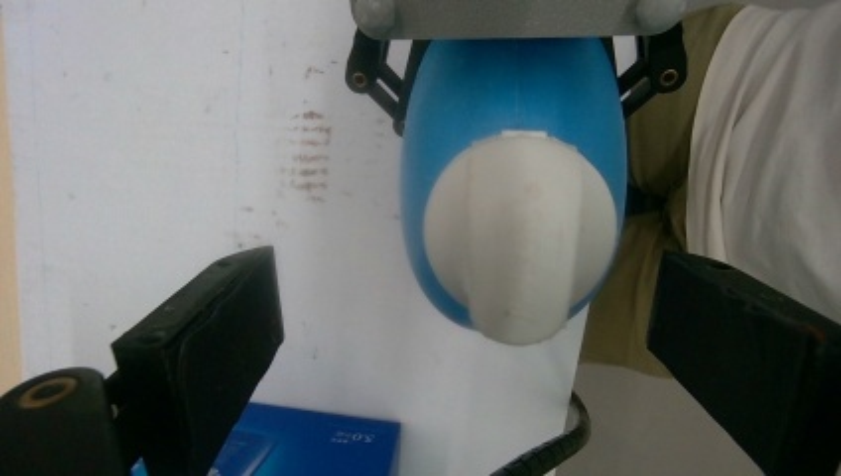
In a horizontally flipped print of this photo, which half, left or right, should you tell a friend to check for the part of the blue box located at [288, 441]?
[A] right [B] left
A
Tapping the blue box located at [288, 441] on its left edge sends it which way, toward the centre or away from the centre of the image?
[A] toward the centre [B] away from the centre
A
